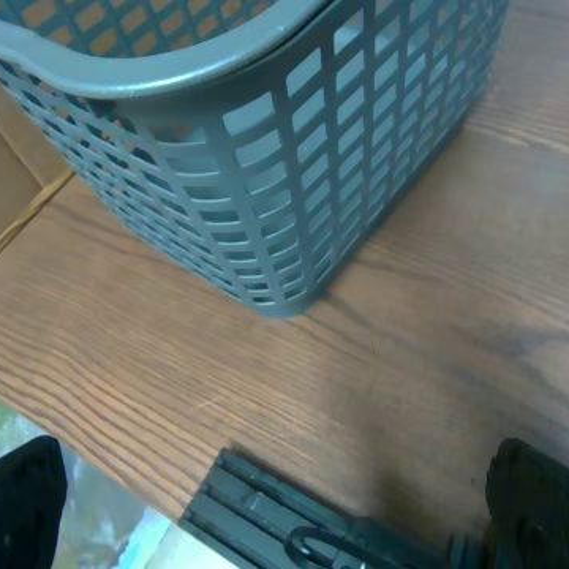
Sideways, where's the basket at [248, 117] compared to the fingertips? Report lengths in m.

left 0.010

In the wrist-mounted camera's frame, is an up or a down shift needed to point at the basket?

up

